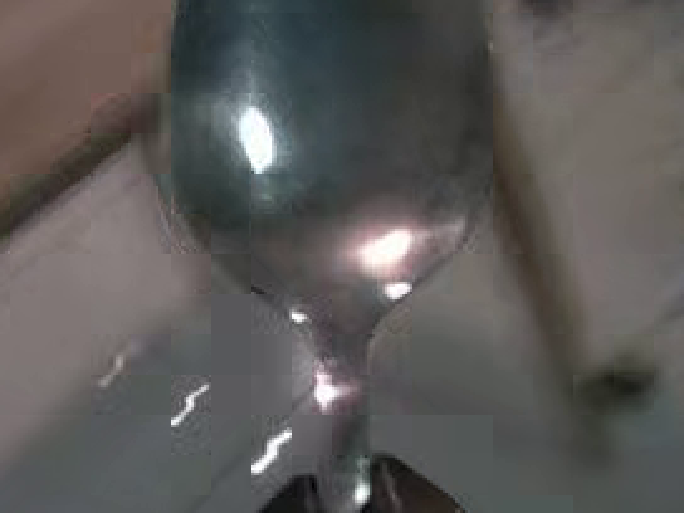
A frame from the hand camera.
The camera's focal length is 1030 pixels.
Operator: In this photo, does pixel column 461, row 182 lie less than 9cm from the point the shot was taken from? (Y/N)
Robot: N.
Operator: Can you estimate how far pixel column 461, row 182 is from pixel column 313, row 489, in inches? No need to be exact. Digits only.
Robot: 2
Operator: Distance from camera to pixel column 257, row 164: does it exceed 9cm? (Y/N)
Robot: Y.
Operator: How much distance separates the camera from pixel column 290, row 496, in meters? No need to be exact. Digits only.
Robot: 0.10
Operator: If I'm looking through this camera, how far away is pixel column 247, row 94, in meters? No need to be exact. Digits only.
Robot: 0.12
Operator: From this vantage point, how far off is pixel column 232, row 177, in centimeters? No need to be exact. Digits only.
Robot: 12
